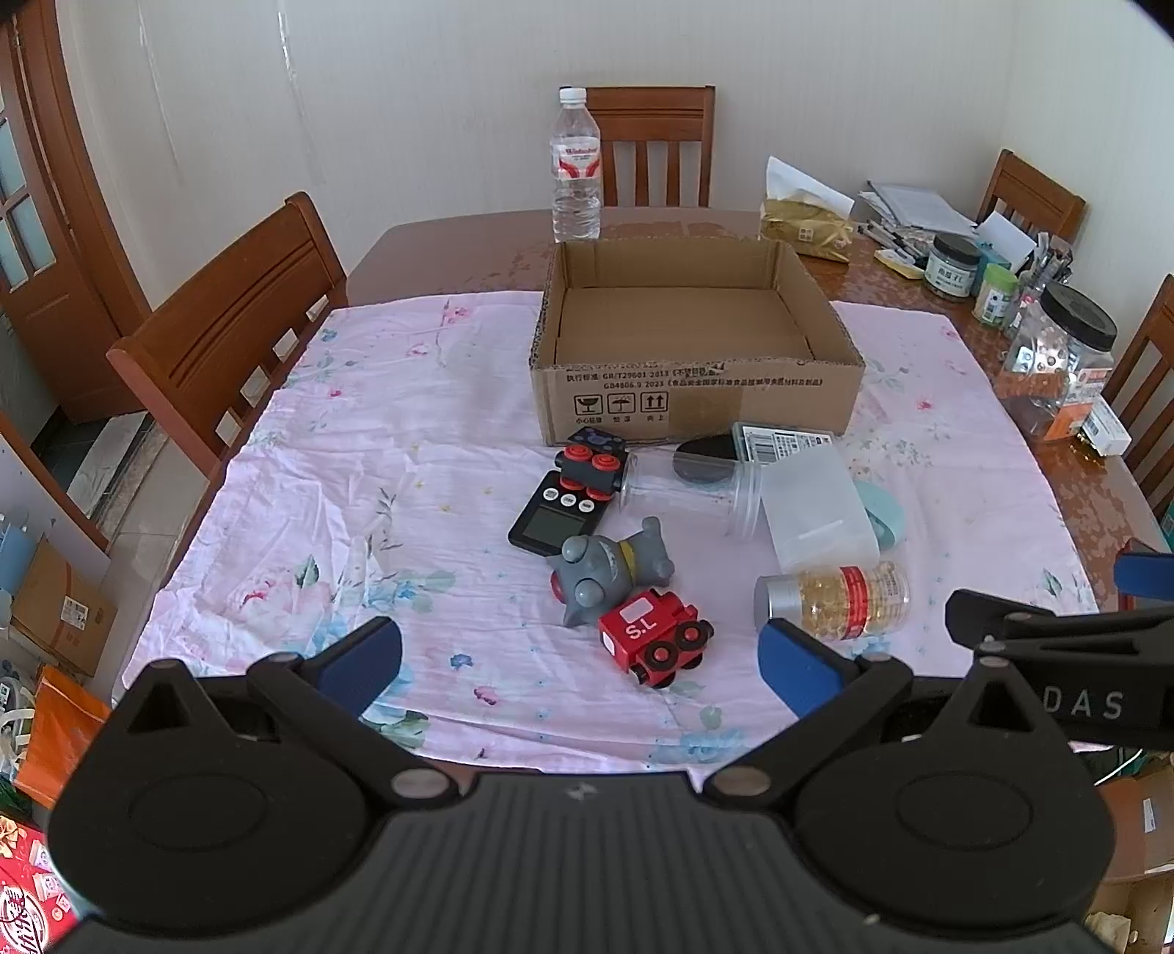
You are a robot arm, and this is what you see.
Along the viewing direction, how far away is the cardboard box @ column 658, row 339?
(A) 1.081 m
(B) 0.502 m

B

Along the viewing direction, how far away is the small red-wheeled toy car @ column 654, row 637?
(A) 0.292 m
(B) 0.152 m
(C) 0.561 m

A

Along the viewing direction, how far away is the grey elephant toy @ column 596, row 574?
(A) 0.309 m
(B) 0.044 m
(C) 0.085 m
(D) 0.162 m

A

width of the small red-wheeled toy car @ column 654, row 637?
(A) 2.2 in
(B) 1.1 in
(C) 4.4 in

A

